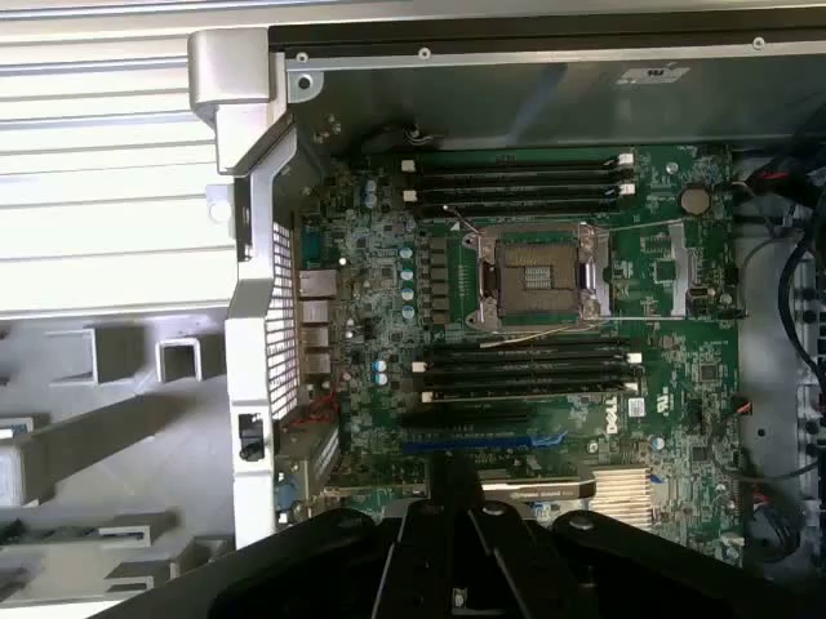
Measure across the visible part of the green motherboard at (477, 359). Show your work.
Real size ≈ 29.2 cm
Edge pixels: (329, 363), (738, 353)
Size in the image = sqrt((738 - 329)^2 + (363 - 353)^2) = 409 px
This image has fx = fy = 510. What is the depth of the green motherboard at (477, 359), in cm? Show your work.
Depth = focal length * real size / size in the image = 510 * 29.2 / 409 = 36.4 cm
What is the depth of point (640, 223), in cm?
35.9
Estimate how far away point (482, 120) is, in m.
0.30
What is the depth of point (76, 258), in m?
0.38
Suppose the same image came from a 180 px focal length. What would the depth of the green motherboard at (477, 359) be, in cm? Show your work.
Depth = focal length * real size / size in the image = 180 * 29.2 / 409 = 12.9 cm
